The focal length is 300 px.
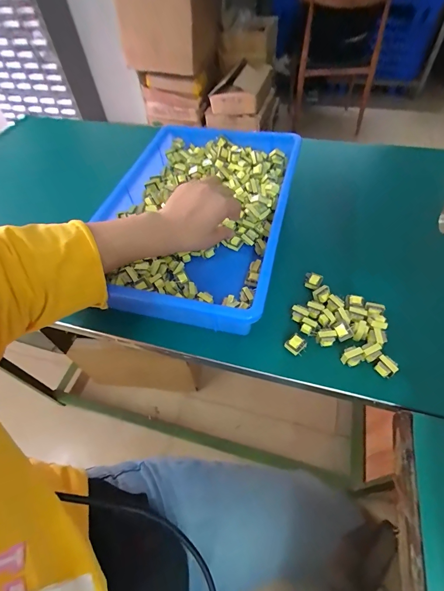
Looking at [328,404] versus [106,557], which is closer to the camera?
[106,557]

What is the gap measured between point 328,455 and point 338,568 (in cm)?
26.8

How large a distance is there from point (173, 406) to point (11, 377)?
475mm

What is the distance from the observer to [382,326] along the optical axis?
332 millimetres

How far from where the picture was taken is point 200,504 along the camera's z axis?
41.5cm

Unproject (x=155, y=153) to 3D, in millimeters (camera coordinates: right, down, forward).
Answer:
(-111, -238, 508)

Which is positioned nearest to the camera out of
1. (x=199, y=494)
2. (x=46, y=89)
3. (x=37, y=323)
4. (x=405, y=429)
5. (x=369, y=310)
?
(x=405, y=429)

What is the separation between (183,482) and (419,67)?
2.891m

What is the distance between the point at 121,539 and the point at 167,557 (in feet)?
0.184

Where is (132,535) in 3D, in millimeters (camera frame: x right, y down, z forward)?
(-100, 268, 337)

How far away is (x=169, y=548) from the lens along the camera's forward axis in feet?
1.128

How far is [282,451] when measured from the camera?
0.979 meters

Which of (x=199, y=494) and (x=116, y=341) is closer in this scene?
(x=116, y=341)

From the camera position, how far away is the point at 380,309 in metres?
0.349

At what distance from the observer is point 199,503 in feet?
1.363

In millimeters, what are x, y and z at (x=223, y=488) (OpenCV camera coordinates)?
(2, 282, 441)

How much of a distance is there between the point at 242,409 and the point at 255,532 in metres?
0.566

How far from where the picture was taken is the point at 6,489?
207 mm

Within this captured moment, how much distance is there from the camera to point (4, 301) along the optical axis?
10.77 inches

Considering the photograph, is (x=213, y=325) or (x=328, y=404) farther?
(x=328, y=404)

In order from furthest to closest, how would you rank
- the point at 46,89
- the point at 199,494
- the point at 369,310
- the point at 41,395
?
the point at 46,89 > the point at 41,395 > the point at 199,494 > the point at 369,310

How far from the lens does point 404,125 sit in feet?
6.504

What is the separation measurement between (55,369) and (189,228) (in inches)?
43.44
